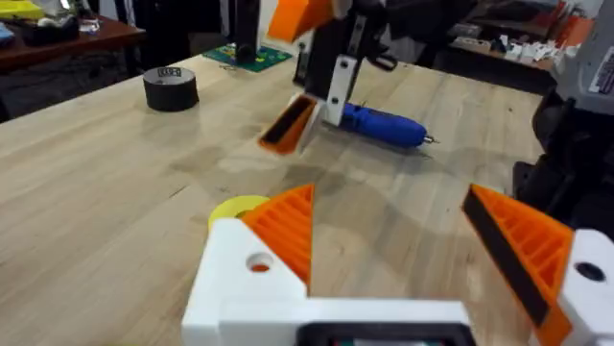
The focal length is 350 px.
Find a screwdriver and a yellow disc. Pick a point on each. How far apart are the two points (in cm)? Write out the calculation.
Screwdriver: at (395, 130), depth: about 54.3 cm
Yellow disc: at (240, 205), depth: about 39.3 cm
Offset across the image: about 23.8 cm
Depth offset = 54.3 - 39.3 = 15.0 cm
Total distance = sqrt(offset across the image^2 + depth offset^2) = sqrt(23.8^2 + 15.0^2) = 28.1 cm
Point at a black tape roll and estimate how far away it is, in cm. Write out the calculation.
Location: (171, 94)
Edge pixels: (146, 92), (196, 85)
Span in the image = sqrt((196 - 146)^2 + (92 - 85)^2) = 50 px
True span: about 8.1 cm
Depth = focal length * true span / span in the image = 350 * 8.1 / 50 = 56.7 cm
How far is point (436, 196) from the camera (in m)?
0.470
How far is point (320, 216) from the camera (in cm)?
41.2
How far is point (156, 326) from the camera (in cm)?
28.6
